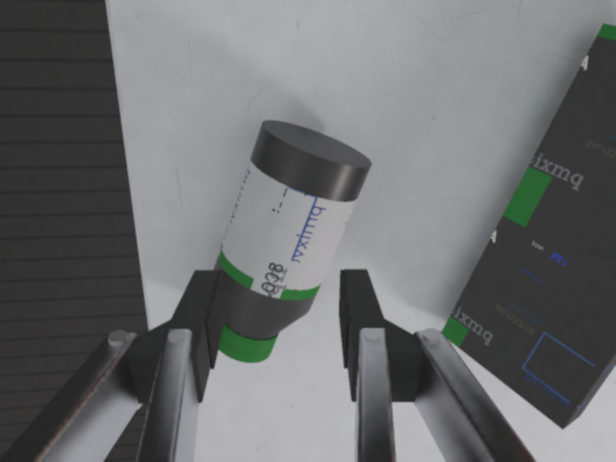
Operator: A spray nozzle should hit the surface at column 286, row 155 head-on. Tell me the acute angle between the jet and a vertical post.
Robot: 36 deg.
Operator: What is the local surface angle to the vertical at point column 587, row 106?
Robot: 33 deg.
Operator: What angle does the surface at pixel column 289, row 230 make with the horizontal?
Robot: 9 deg.
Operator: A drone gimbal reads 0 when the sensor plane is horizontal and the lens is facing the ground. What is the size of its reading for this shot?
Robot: 26 deg.
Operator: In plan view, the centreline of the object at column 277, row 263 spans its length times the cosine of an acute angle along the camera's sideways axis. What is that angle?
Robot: 70 deg.
